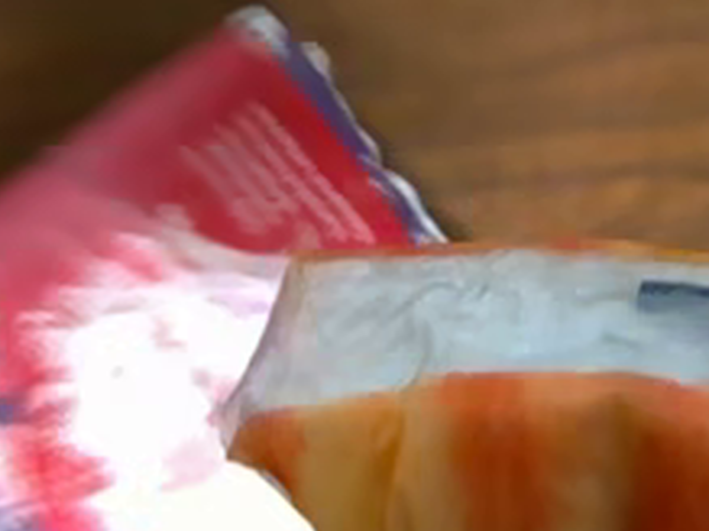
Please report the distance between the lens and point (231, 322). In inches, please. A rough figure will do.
about 9 inches
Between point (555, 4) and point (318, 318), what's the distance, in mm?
about 247 millimetres
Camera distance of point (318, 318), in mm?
about 82 millimetres
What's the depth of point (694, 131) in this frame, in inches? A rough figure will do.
about 12 inches
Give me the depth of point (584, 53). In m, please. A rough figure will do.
about 0.31 metres
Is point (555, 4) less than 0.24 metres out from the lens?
no
